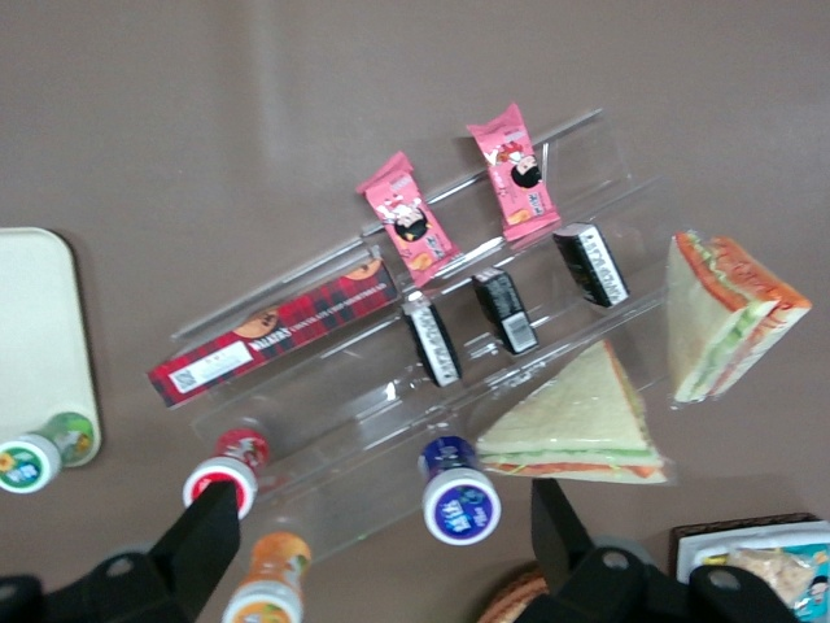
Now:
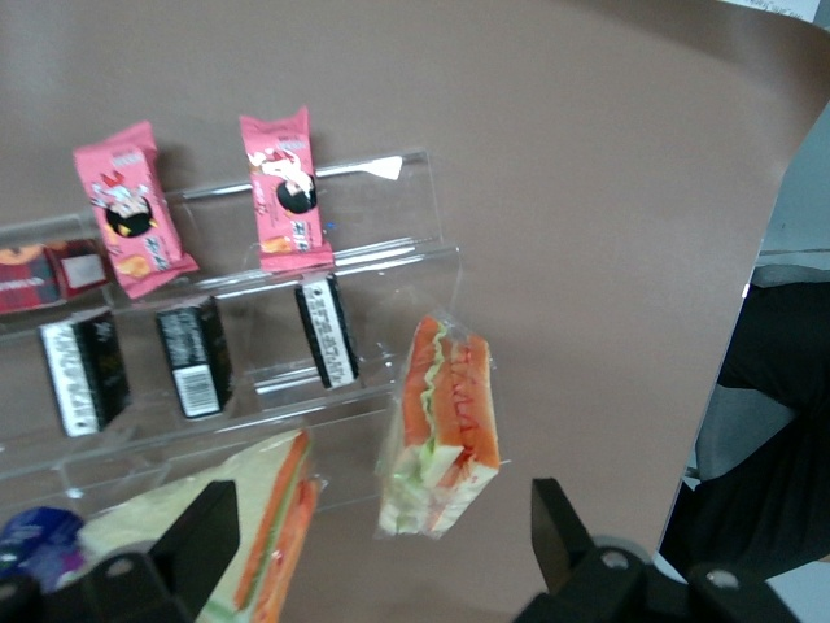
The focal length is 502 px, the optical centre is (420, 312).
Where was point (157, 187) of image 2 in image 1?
[421, 198]
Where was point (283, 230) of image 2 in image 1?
[521, 203]
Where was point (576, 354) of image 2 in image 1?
[757, 243]
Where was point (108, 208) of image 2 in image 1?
[395, 223]
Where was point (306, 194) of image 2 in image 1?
[533, 170]
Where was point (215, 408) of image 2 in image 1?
[534, 342]
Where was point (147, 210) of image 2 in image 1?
[422, 217]
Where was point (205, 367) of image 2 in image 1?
[521, 314]
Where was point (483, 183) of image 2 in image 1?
[647, 122]
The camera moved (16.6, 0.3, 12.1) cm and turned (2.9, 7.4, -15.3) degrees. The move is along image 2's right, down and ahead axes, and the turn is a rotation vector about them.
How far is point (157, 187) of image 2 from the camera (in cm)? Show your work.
Same point in image 1: (421, 198)
Lens distortion: small
With the camera's turn undone = (421, 198) rotated by (-2.9, -7.4, 15.3) degrees = (384, 219)
Shift in x = 384 - 157 = 227 px
Pixels from centre = 384 - 420 = -36 px
Depth = (focal length * move right - pixels from centre * move ahead) / shift = (502 * 16.6 - (-36) * 12.1) / 227 = (8333.2 - (-435.6)) / 227 = 8768.8 / 227 = 38.6 cm
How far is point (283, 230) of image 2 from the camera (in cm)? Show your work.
Same point in image 1: (521, 203)
Lens distortion: small
With the camera's turn undone = (521, 203) rotated by (-2.9, -7.4, 15.3) degrees = (476, 252)
Shift in x = 476 - 283 = 193 px
Pixels from centre = 476 - 420 = 56 px
Depth = (focal length * move right - pixels from centre * move ahead) / shift = (502 * 16.6 - 56 * 12.1) / 193 = (8333.2 - 677.6) / 193 = 7655.6 / 193 = 39.7 cm
